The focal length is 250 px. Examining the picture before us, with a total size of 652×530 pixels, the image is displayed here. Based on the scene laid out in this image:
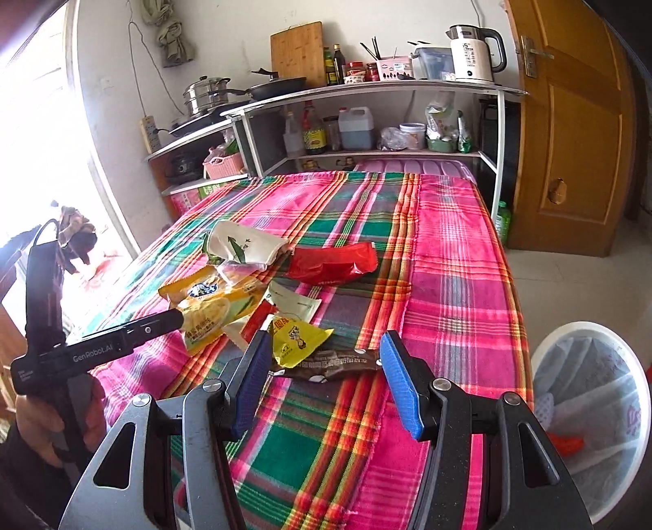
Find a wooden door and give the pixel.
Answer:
(571,122)

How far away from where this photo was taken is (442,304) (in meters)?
0.200

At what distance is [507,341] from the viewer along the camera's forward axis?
0.509 ft

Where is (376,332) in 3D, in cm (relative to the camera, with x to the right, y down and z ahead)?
(4.1, 4.5, 19.3)

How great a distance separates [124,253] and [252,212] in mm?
1305

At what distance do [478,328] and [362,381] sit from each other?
10.4 centimetres

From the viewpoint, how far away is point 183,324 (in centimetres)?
21.1

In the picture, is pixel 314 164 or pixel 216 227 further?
pixel 314 164

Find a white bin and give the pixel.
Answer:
[591, 408]

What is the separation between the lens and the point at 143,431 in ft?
0.155

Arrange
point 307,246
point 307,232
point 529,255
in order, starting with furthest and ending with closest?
point 529,255 → point 307,232 → point 307,246

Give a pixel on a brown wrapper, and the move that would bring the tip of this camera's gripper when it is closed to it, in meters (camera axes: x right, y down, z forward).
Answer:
[338,363], offset (0.009, 0.025, 0.038)

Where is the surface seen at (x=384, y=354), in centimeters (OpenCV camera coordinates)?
(2.8, 3.7, 10.8)

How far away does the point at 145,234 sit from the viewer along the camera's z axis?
1.182 metres

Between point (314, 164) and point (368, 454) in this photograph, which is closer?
point (368, 454)

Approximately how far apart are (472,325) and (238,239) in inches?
9.21

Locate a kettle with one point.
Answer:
(473,53)

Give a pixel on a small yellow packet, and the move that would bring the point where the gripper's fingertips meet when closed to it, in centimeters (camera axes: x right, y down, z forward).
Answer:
(302, 338), offset (-1.8, 1.1, 5.2)

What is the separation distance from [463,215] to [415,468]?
0.306 meters

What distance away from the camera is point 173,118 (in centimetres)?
114.7

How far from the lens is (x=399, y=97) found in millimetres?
985

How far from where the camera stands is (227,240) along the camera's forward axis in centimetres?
24.5
